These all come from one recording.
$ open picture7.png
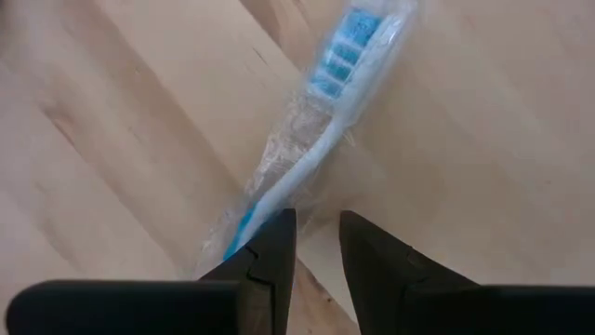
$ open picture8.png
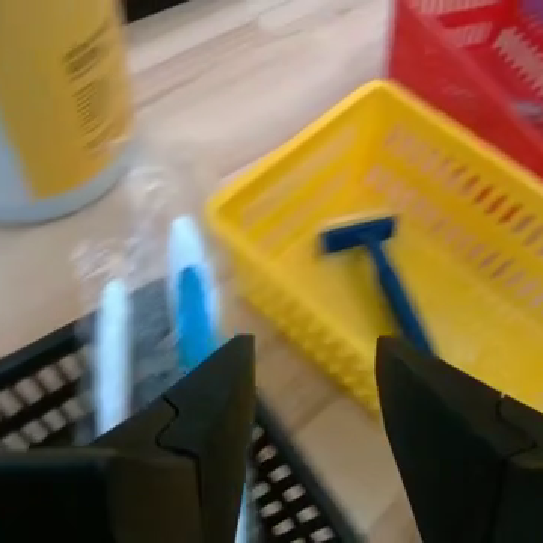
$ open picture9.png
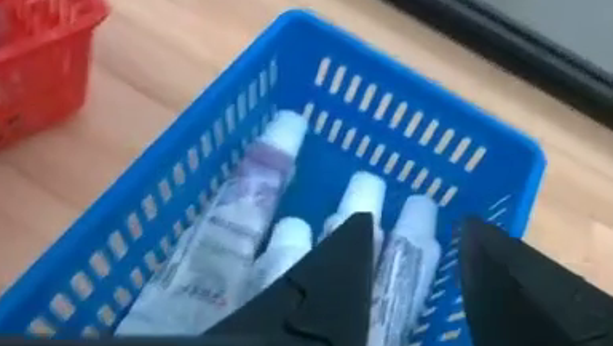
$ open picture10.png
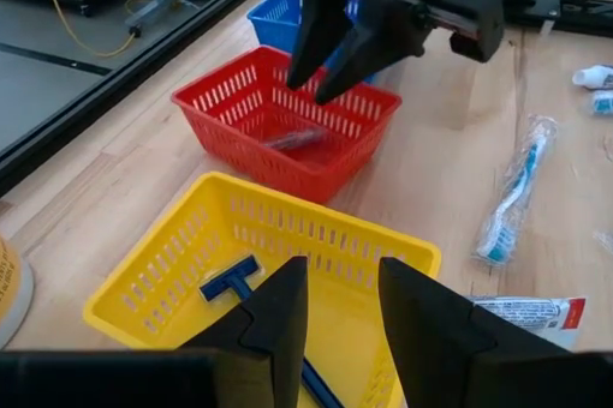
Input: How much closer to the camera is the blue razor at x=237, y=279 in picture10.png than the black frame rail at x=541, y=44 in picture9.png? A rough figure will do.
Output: 6 centimeters
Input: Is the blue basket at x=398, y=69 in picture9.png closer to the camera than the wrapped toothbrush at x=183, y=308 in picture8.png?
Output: no
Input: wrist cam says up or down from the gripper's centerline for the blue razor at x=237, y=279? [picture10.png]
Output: down
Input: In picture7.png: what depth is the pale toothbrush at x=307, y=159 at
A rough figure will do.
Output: 10 centimeters
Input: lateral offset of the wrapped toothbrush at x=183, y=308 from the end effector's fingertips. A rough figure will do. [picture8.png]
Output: left: 4 centimeters
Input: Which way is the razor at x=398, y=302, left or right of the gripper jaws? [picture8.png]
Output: right
